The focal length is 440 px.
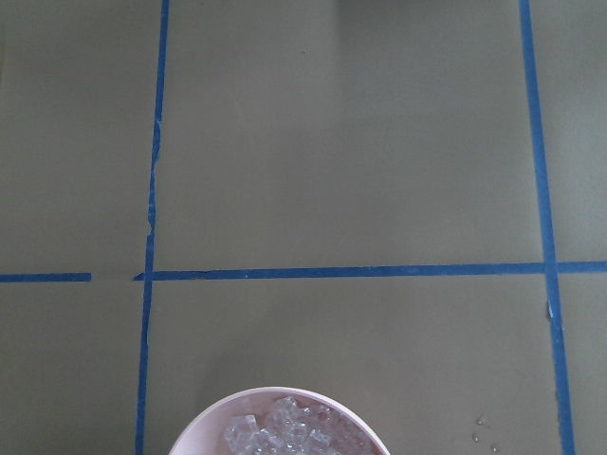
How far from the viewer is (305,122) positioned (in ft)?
1.55

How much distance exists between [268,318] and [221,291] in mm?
59

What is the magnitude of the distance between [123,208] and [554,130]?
46.1cm

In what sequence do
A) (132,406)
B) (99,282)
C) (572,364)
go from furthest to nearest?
(99,282) → (132,406) → (572,364)

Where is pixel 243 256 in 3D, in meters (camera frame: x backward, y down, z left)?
(-0.465, 0.032, 0.065)

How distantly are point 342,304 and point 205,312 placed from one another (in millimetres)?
147

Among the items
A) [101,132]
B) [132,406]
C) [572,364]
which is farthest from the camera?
[101,132]

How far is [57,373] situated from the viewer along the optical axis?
0.49 m

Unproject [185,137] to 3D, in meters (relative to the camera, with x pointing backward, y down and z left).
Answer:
(-0.503, -0.101, 0.137)

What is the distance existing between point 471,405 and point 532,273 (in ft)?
0.43

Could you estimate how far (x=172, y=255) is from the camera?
0.48 m

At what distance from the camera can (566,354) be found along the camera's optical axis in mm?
384

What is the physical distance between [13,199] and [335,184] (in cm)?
40.3

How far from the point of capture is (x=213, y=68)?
51.0 centimetres

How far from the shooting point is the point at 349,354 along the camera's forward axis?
16.70 inches

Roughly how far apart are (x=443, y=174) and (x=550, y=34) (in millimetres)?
175

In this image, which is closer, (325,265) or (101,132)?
(325,265)

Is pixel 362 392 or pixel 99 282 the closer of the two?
pixel 362 392

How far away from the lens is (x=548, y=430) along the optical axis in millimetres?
378

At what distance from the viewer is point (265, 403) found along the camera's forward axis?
381mm

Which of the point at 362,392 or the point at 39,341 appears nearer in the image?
the point at 362,392

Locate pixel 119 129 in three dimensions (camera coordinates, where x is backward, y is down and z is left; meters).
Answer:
(-0.525, -0.116, 0.221)

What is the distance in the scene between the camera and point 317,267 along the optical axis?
446 mm
